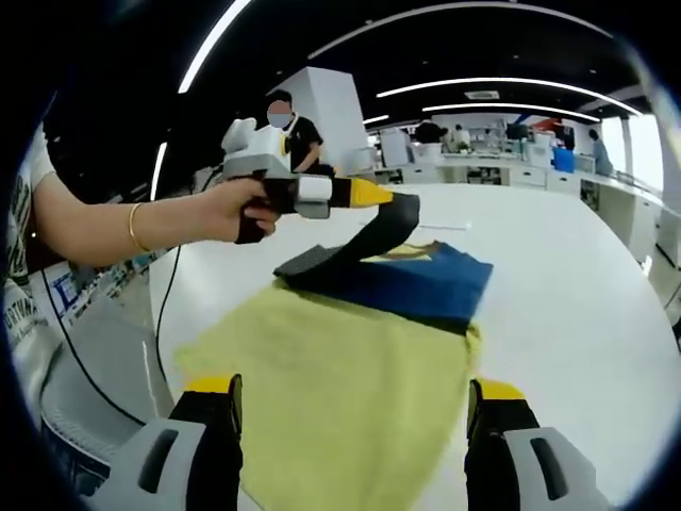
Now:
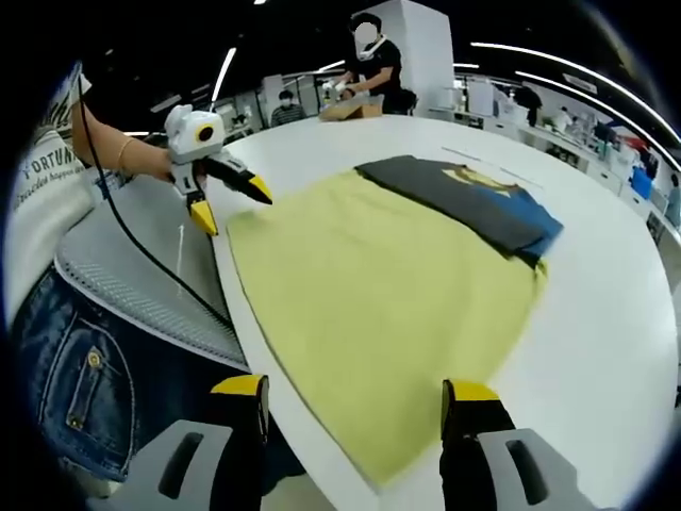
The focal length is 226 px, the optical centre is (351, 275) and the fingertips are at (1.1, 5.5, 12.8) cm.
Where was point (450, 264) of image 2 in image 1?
[375, 365]
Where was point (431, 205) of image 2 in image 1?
[351, 300]
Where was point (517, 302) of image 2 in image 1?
[451, 380]
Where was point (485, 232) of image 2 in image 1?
[409, 312]
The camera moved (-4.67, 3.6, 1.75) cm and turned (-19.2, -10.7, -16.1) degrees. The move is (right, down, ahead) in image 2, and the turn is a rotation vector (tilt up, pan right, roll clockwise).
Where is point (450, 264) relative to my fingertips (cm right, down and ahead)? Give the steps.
Match in image 1: (375, 365)
Lens distortion: too large to triangulate
Depth ~ 19.7 cm
Right of the camera ~ 9.3 cm
Down from the camera ~ -1.0 cm
Offset = (right, down, depth) - fingertips = (9.3, -1.0, 19.7) - (1.1, 5.5, 12.8) = (8.2, -6.5, 6.9) cm
Is that point where the fingertips would close? no
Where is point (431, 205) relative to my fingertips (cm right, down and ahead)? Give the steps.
Match in image 1: (351, 300)
Lens distortion: too large to triangulate
Depth ~ 27.2 cm
Right of the camera ~ 10.4 cm
Down from the camera ~ -9.0 cm
Offset = (right, down, depth) - fingertips = (10.4, -9.0, 27.2) - (1.1, 5.5, 12.8) = (9.3, -14.5, 14.4) cm
Is that point where the fingertips would close? no
